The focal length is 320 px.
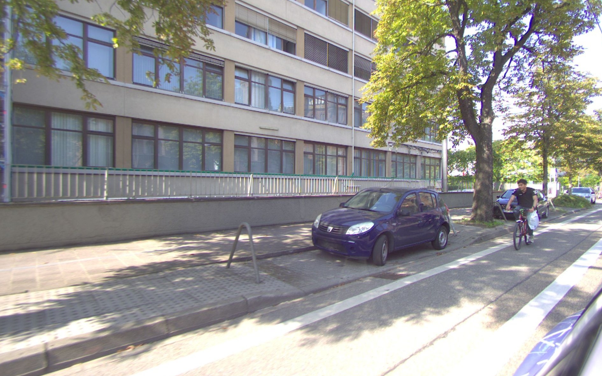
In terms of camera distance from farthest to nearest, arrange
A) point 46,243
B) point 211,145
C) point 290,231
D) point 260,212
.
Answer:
1. point 211,145
2. point 260,212
3. point 290,231
4. point 46,243

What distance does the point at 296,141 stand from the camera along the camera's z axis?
23.0 meters

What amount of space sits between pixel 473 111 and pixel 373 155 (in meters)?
20.2

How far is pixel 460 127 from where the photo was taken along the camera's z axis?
46.2 feet

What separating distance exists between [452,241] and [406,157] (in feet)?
86.0

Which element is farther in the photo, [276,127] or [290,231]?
[276,127]

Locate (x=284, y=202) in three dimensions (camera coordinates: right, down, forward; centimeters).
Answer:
(-56, 47, 1069)

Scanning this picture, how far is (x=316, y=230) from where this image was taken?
682cm

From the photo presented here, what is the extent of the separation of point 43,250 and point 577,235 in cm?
1379

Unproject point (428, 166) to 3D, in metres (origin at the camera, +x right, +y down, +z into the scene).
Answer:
(14.95, -2.39, 37.22)

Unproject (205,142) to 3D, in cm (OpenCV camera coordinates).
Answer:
(-562, -260, 1851)

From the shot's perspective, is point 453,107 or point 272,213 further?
point 453,107

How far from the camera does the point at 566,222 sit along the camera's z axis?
1313cm

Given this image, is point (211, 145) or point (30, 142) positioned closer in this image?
point (30, 142)

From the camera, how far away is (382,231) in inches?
264

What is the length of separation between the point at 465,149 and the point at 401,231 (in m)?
51.4

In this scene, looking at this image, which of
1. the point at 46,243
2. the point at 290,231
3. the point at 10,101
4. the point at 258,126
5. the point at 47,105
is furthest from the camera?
the point at 258,126

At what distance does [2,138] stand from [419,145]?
33079mm

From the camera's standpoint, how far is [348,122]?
26.9 meters

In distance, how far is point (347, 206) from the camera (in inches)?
292

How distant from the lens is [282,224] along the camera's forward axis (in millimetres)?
10550

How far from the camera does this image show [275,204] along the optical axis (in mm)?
10458

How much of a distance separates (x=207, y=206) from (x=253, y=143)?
1270 cm
